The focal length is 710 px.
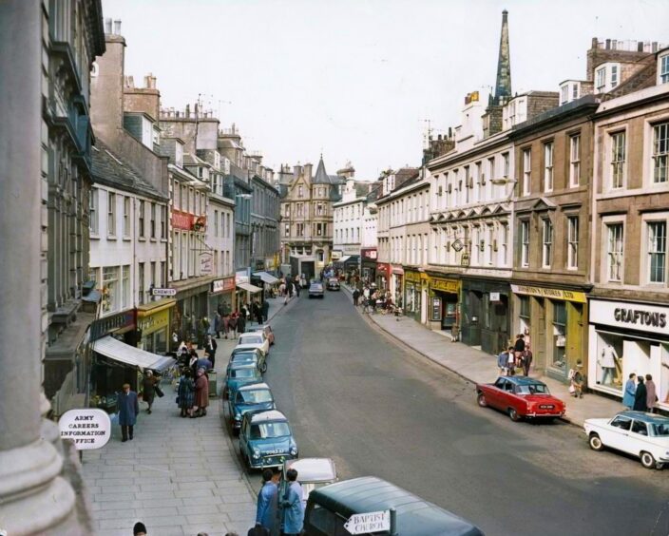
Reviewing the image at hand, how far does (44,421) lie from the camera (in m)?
6.64

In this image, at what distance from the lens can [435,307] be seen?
163 feet

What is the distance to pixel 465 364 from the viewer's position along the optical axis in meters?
33.5

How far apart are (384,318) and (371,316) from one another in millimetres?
1152

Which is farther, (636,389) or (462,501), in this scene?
(636,389)

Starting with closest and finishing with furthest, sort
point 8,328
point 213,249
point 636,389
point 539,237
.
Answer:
point 8,328 < point 636,389 < point 539,237 < point 213,249

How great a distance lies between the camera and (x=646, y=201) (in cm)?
2452

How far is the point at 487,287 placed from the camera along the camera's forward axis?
38000 millimetres

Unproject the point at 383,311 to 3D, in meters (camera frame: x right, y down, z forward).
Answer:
(4.13, 3.65, 60.25)

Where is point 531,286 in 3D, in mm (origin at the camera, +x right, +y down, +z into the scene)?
(8989, 845, 32531)

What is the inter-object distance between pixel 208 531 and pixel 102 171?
1792 cm

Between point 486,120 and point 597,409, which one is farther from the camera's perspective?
point 486,120

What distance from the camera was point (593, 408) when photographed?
961 inches

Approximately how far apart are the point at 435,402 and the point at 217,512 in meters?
12.5

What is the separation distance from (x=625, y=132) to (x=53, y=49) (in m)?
20.1

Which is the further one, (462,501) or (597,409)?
(597,409)

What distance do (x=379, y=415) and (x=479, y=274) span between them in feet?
59.8

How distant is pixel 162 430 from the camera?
846 inches

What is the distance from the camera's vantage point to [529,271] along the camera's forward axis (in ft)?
108

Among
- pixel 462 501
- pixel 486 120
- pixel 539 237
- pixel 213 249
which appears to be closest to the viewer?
pixel 462 501

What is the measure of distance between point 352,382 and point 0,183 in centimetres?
2448

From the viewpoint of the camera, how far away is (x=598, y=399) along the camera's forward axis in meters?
26.1

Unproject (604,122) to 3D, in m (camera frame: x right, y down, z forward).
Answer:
(10.26, -5.54, 27.08)
